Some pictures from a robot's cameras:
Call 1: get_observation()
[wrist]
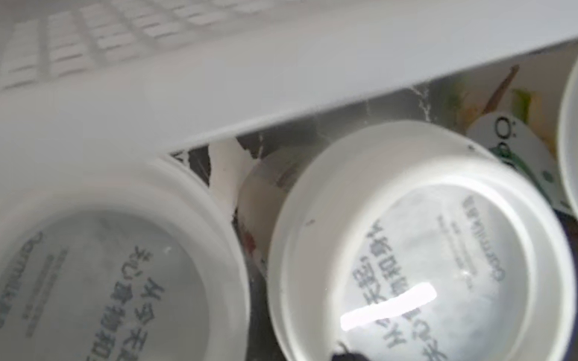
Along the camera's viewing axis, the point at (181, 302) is 119 millimetres out.
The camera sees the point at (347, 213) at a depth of 124 millimetres.
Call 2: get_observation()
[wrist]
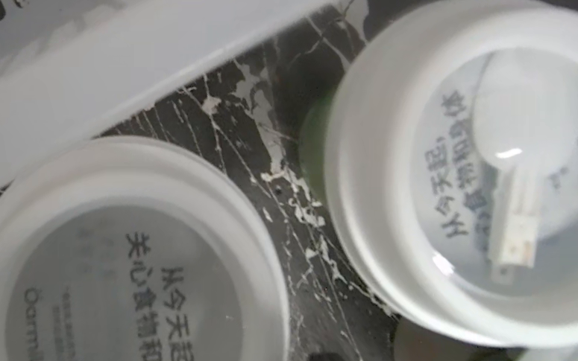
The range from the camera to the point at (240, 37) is 73 millimetres.
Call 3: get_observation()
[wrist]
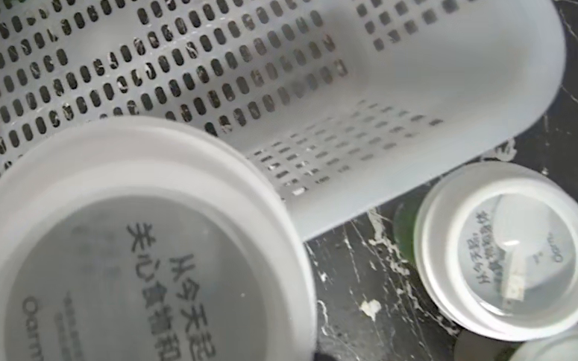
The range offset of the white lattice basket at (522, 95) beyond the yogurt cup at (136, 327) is 135 millimetres.
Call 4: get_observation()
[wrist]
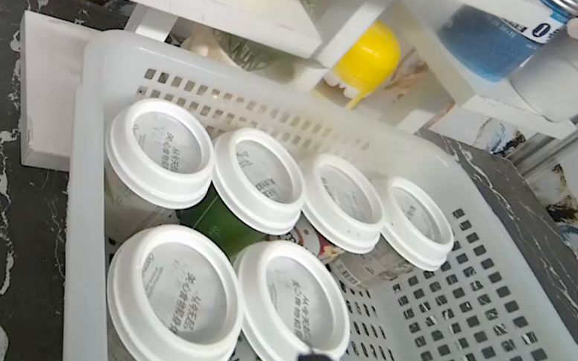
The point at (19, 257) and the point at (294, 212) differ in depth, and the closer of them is the point at (19, 257).
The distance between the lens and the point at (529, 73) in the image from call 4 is 500 millimetres.
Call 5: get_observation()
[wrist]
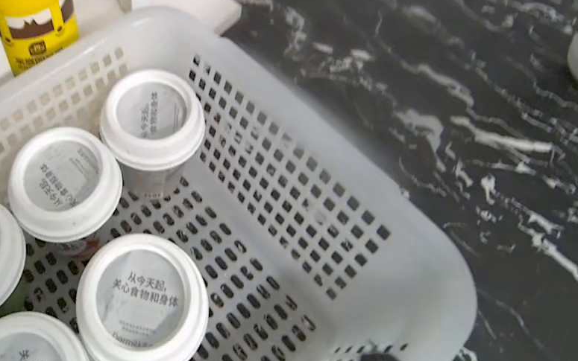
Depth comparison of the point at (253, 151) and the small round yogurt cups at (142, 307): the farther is the point at (253, 151).
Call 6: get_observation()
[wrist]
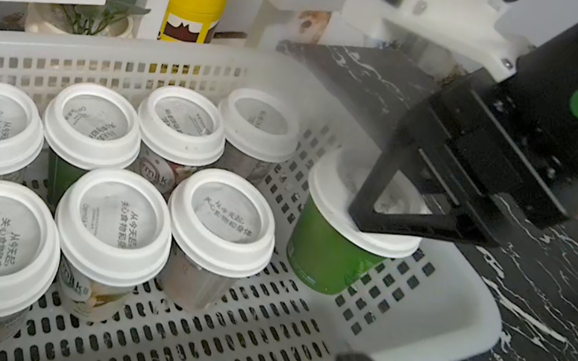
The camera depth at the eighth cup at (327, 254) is 382 millimetres.
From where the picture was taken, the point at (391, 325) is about 394 millimetres away.
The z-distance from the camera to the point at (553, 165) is 280 millimetres.
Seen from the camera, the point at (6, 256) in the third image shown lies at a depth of 81 millimetres.
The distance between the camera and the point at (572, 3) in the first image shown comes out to 100 millimetres.
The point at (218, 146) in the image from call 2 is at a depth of 178 millimetres.
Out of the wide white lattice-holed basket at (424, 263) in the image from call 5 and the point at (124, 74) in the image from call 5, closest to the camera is the wide white lattice-holed basket at (424, 263) in the image from call 5.
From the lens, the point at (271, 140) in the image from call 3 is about 306 millimetres away.
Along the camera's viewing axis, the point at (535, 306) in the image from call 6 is 572 millimetres out.
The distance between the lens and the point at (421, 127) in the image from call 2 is 121 millimetres.
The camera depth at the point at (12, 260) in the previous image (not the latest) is 262 millimetres.
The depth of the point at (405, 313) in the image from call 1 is 141 millimetres.
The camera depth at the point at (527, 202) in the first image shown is 137 millimetres.
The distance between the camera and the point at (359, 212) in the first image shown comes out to 124 millimetres.
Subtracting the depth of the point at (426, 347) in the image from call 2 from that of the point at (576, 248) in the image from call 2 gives -51 millimetres.
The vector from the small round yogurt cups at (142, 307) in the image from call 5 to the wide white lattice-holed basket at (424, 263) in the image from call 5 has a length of 148 millimetres.
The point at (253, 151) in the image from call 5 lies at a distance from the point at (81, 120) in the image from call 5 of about 123 millimetres.
